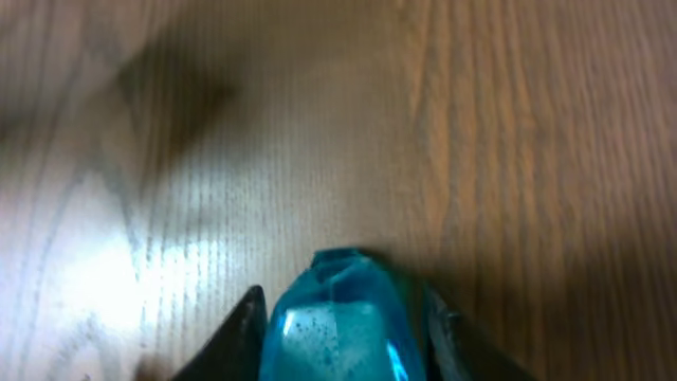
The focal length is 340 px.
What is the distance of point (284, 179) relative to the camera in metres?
0.213

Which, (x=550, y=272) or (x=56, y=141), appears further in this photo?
(x=56, y=141)

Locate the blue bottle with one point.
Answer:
[339, 324]

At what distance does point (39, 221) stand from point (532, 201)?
1.036 ft

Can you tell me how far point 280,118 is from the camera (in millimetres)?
219

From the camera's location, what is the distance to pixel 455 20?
21.4cm

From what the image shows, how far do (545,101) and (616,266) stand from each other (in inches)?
3.89

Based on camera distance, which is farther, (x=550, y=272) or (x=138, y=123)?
(x=138, y=123)

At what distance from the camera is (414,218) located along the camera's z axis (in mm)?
200

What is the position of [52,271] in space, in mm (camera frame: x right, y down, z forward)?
(-187, 55, 225)

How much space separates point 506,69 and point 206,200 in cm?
20.1

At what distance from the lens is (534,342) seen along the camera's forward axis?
182 millimetres

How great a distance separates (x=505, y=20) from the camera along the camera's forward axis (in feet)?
0.690

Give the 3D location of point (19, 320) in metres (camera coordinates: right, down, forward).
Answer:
(-0.207, 0.086, 0.223)

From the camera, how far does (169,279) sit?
213 millimetres

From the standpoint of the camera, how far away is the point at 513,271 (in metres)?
0.189

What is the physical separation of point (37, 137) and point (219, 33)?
0.150 metres

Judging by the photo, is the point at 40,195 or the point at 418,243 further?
the point at 40,195
